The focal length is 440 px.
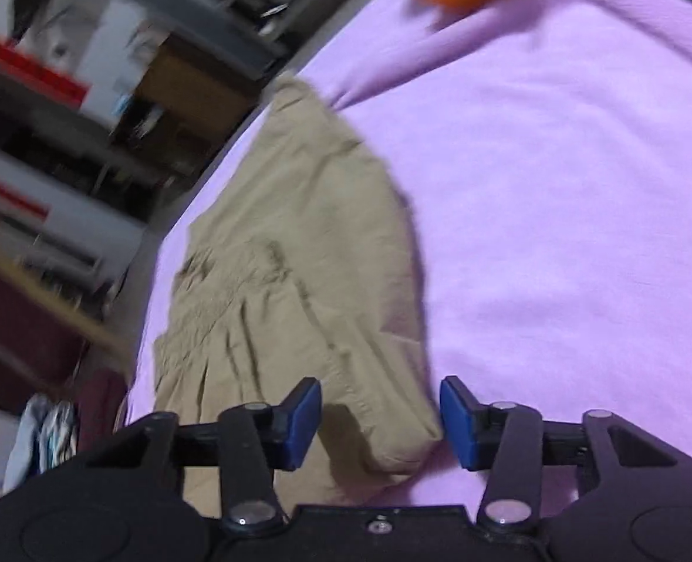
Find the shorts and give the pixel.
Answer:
[286,254]

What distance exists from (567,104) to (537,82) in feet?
0.08

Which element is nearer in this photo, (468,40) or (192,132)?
(468,40)

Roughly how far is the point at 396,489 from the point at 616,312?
0.09 m

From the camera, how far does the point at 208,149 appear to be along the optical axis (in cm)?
238.3

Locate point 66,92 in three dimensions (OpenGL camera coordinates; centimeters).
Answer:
(-191.8, 126.1, -231.0)

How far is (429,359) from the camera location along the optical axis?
6.06 inches

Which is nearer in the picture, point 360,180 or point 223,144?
point 360,180

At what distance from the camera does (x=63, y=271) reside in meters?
3.54

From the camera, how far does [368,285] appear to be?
168 mm

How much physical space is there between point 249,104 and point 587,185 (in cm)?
231.8

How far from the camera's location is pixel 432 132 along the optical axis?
0.22 m

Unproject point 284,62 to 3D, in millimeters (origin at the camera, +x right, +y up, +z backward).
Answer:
(-348, 1176, -2137)

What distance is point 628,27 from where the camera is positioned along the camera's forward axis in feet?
0.45

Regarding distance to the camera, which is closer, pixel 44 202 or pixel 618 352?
pixel 618 352

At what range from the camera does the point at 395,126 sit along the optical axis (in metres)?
0.25

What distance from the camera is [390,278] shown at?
0.545 feet

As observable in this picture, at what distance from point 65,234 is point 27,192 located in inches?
21.44
